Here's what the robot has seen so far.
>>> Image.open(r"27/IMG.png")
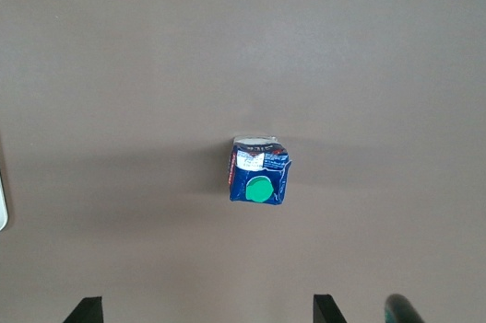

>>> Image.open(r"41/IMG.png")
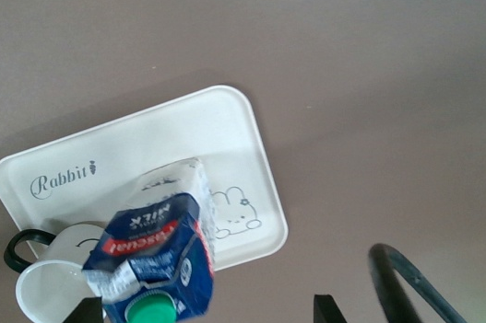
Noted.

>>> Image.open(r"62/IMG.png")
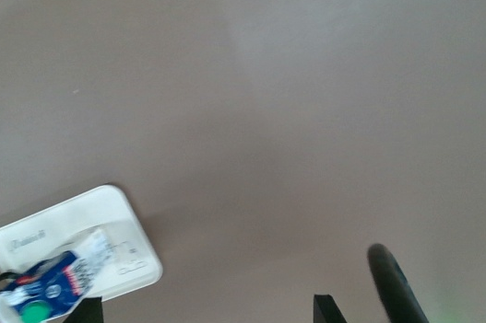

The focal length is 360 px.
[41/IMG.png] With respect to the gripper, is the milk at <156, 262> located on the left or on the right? Aligning the TCP with the milk at <156, 262> requires a shift to the left.
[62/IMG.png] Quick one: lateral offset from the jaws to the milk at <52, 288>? Lining my fingers up with the milk at <52, 288> takes a sideways move of 9.7 inches left.
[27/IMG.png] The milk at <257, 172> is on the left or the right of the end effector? To line up with the milk at <257, 172>, the gripper must shift right.
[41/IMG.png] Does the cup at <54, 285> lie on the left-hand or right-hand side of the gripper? With respect to the fingers, the cup at <54, 285> is located on the left.
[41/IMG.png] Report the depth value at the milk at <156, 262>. The camera is separated from the milk at <156, 262> by 9.0 inches.
